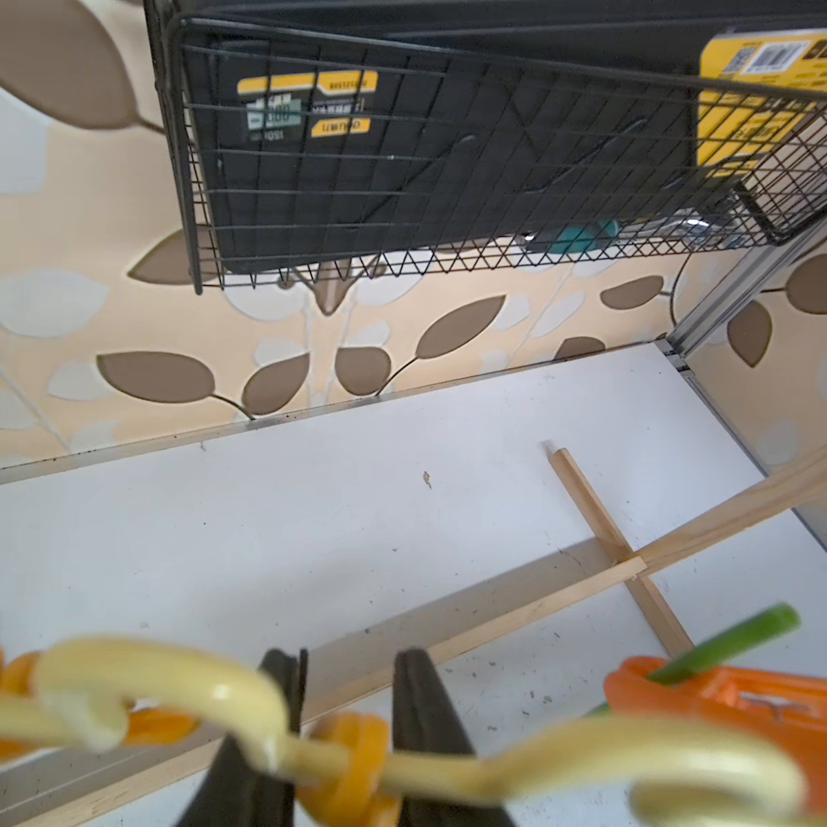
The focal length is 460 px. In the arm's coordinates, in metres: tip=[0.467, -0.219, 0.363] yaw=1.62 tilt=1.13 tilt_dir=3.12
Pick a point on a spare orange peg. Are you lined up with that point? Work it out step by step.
Spare orange peg: pixel (367, 800)
Spot straight below the gripper: (280, 760)
Offset right in the image: about -0.001 m
Offset up in the image: about -0.019 m
Image right, in the arm's axes = (cos(yaw), sin(yaw)) = (cos(1.62), sin(1.62)) = (-0.049, 0.999)
Image up, in the arm's axes = (-sin(yaw), cos(yaw)) = (-0.999, -0.049)
Move = offset right * image right + offset up * image up = -0.001 * (-0.049, 0.999) + (-0.019) * (-0.999, -0.049) = (0.019, 0.000) m
New position = tip + move = (0.467, -0.219) + (0.019, 0.000) = (0.486, -0.219) m
Length of the move = sqrt(0.019^2 + 0.000^2) = 0.019 m
Lined up (within 0.02 m)? 0.019 < 0.02, so yes
